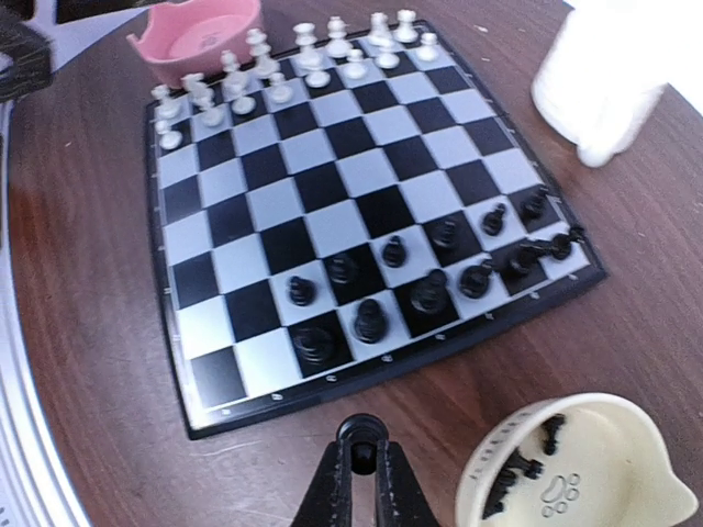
Tell me the distance from the viewpoint to the surface at <180, 118>. (in centimetres)

~27.0 centimeters.

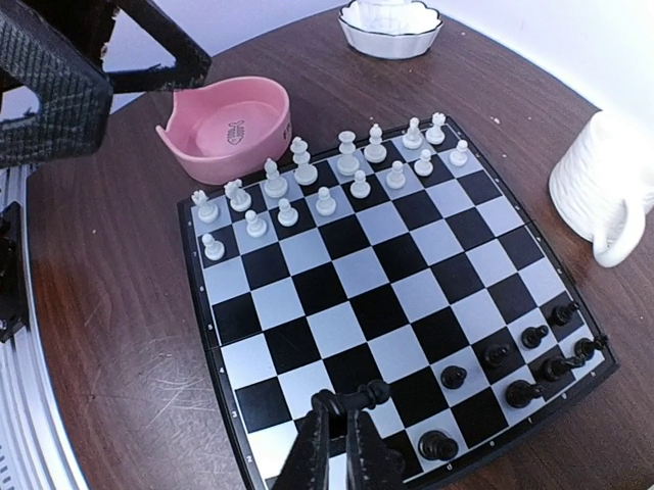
Tell me the distance from the viewpoint to the surface at <199, 120>. (in centimetres)

~35.2 centimeters.

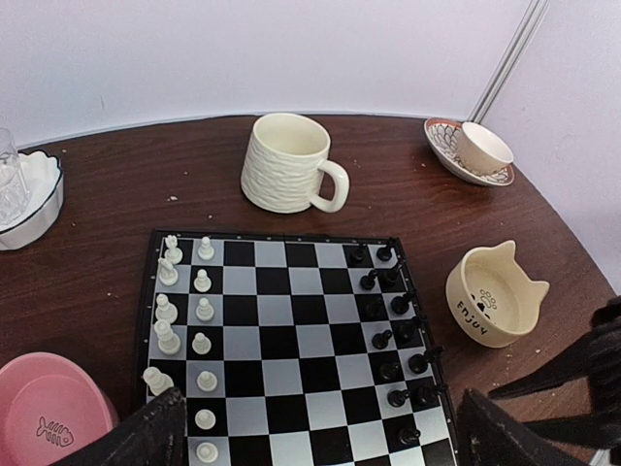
Tell me the distance from the viewpoint to the surface at <282, 34>. (in centimetres)

~45.1 centimeters.

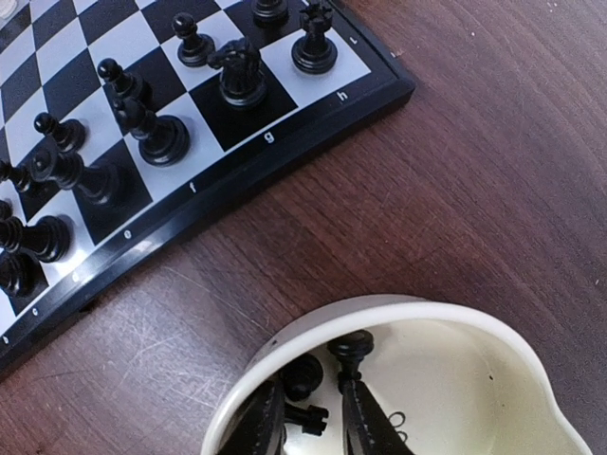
Tell me the distance from the viewpoint to the surface at <268, 360>. (in centimetres)

~8.1 centimeters.

